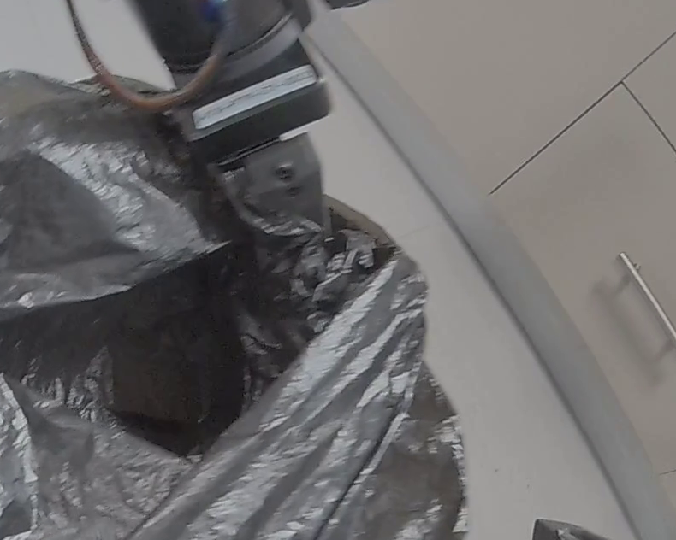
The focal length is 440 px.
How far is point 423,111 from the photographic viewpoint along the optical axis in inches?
24.14

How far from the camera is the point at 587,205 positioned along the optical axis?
1.611ft

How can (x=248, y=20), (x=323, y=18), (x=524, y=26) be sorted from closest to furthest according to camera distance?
(x=248, y=20)
(x=524, y=26)
(x=323, y=18)

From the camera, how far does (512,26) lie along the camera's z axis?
48.5 centimetres

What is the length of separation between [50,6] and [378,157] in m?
0.555

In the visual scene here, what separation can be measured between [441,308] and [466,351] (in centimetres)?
6.7

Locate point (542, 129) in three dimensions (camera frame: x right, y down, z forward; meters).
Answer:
(0.247, -0.172, 0.503)

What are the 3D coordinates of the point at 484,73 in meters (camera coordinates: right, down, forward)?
(0.187, -0.250, 0.530)

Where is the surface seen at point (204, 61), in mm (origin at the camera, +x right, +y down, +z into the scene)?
(-46, -74, 144)

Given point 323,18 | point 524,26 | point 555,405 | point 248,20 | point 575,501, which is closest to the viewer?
point 248,20

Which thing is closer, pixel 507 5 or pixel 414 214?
pixel 507 5

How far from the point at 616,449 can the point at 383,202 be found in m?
0.519

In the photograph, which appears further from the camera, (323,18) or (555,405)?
(323,18)

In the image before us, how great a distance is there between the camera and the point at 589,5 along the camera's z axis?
414 mm

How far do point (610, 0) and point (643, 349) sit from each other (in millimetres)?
404

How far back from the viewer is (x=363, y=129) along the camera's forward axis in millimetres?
714

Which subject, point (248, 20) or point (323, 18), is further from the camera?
point (323, 18)

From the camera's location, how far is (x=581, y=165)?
0.482 meters

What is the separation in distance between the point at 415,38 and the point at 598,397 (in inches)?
22.85

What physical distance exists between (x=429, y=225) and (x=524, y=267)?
15.3 cm

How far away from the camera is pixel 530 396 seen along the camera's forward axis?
599 mm

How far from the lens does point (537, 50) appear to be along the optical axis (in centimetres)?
47.3

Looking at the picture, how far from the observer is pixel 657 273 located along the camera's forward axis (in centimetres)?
45.0
